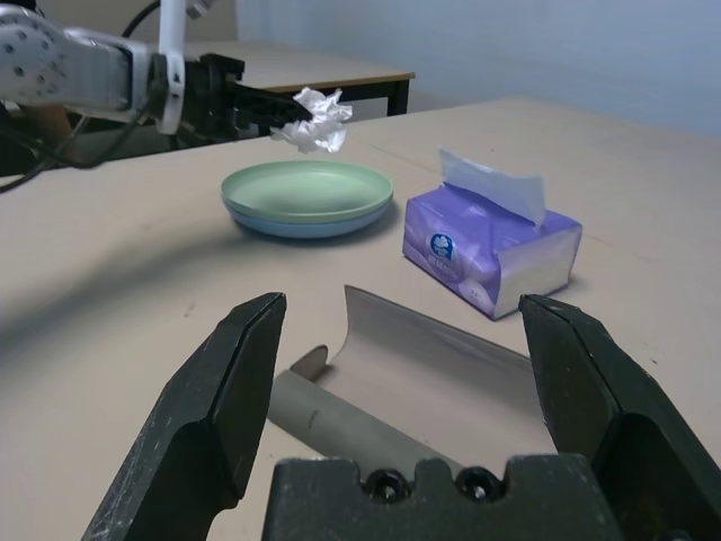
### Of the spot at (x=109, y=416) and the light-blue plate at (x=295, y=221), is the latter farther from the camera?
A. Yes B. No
A

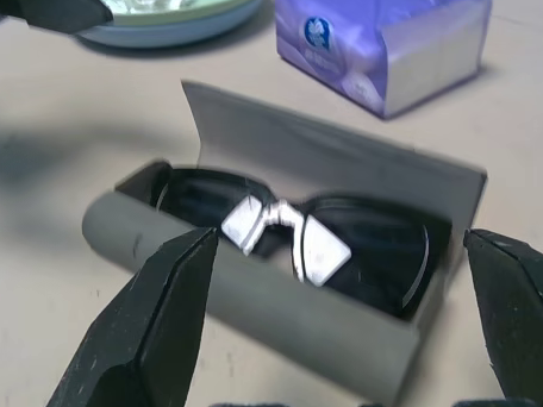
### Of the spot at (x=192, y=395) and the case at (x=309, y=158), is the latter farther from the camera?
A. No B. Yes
B

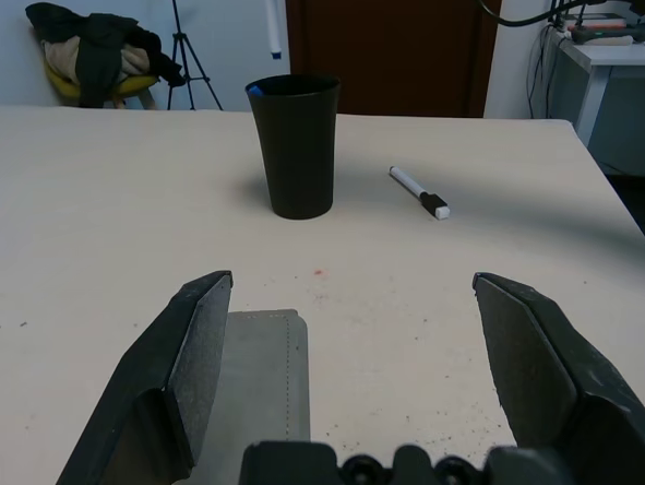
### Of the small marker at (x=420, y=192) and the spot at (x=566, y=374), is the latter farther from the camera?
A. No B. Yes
A

